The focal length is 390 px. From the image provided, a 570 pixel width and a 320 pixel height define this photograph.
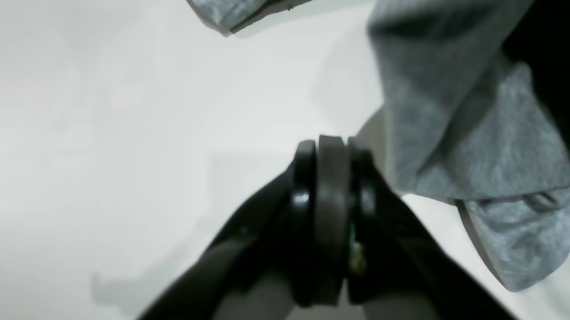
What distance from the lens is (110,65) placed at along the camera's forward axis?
0.820 feet

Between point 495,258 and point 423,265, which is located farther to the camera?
point 495,258

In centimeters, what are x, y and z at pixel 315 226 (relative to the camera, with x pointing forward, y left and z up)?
(9.9, -0.8, -1.7)

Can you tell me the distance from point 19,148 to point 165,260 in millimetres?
107

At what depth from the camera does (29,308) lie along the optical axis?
0.225 meters

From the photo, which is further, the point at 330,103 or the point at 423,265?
the point at 330,103

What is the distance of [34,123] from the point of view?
0.244 m

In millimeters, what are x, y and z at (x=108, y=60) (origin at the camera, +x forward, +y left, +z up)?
(250, 104, 59)

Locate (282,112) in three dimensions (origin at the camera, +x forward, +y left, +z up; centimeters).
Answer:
(24.3, 0.1, 2.8)

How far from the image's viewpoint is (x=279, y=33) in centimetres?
25.1

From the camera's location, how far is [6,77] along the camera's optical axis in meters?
0.249

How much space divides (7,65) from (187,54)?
4.08 inches

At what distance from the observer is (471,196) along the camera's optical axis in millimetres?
209

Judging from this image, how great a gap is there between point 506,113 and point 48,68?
10.58 inches

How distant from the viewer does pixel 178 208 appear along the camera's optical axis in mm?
233

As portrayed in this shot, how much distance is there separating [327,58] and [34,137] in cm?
17.9

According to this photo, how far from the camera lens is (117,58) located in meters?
0.250

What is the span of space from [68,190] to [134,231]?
0.146ft

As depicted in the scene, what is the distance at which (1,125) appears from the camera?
0.243 metres

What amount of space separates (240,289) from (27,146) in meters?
0.224
